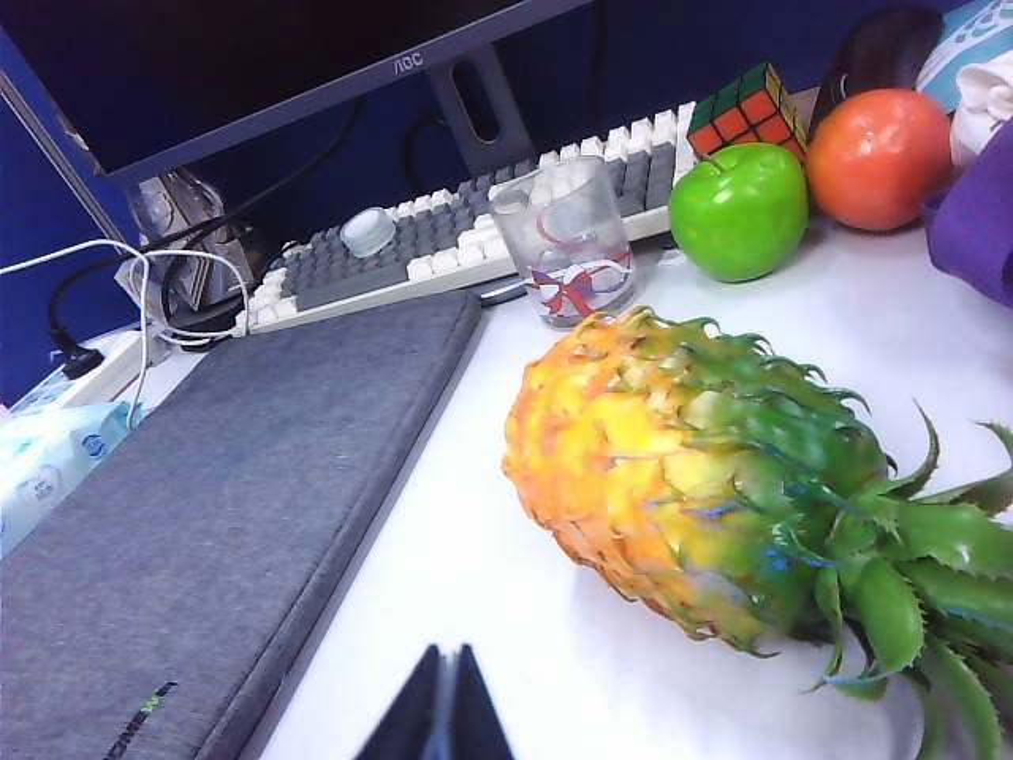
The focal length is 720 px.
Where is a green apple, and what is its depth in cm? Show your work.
Pixel: (739, 211)
Endpoints: (729, 147), (751, 279)
Apparent span = √((751 - 729)² + (279 - 147)²) = 134 px
Real span ≈ 8.0 cm
Depth = focal length × real span / apparent span = 720 × 8.0 / 134 = 43.0 cm
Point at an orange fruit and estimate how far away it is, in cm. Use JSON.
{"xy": [879, 155], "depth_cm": 38.1}
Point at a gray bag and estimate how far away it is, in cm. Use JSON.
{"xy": [208, 507], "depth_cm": 42.4}
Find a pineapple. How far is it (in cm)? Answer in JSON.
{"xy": [681, 477], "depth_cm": 20.5}
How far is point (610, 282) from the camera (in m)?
0.457
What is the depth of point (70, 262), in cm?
82.2
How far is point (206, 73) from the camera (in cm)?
55.4
